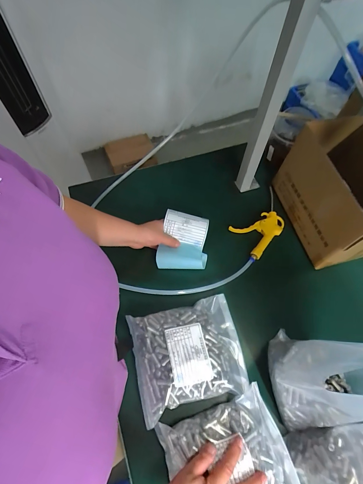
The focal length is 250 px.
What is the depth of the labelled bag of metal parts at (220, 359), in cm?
47.1
